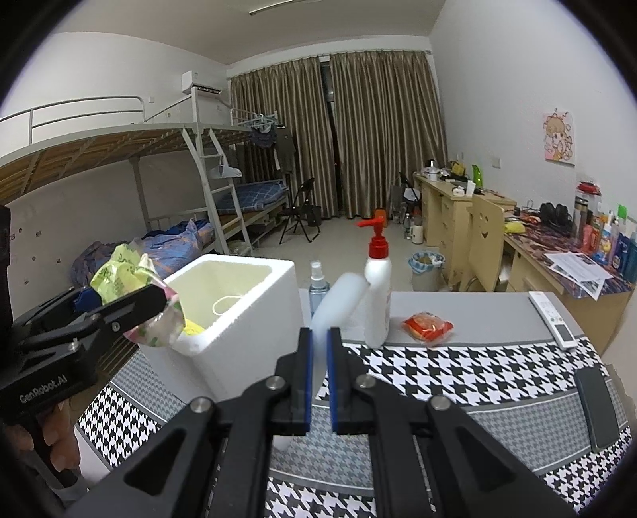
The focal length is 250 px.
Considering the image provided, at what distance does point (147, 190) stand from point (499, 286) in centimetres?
310.3

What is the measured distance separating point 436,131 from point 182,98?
3.28m

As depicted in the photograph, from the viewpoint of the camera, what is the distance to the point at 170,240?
1.47 metres

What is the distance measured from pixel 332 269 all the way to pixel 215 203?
2.12 meters

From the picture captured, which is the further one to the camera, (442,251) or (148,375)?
(442,251)

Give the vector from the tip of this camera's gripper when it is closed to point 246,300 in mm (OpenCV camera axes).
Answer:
(-72, -8, 103)

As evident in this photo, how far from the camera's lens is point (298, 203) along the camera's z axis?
363.7 cm

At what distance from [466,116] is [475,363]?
9.417 feet

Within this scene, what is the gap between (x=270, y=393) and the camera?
72 millimetres

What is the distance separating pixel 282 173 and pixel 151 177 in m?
1.91

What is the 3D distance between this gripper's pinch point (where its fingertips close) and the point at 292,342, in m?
0.20

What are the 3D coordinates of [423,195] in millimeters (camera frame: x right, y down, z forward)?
(1218, -889, 2564)

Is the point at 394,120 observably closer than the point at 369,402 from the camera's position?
No

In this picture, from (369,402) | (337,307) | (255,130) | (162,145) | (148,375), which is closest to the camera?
(369,402)

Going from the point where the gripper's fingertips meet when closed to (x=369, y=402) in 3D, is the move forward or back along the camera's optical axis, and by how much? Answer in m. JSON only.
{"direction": "back", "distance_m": 0.058}

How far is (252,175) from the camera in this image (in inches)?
150.44

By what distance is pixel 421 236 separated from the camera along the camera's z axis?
102.40 inches

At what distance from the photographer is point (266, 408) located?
0.217 ft

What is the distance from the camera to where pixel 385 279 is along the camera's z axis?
12.48 inches

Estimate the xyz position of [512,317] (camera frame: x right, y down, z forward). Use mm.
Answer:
(385, 91, 364)

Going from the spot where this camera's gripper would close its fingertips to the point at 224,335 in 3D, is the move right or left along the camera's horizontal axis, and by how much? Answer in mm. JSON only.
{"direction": "left", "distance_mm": 82}

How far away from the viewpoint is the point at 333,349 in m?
0.10

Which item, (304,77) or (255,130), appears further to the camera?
(304,77)

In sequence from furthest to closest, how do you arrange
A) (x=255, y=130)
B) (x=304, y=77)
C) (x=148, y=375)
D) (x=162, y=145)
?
(x=304, y=77) > (x=255, y=130) > (x=162, y=145) > (x=148, y=375)

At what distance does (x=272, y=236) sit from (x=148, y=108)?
2.46m

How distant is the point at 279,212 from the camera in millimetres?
3431

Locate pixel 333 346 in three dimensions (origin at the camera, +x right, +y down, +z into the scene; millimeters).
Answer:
(7, 32, 103)
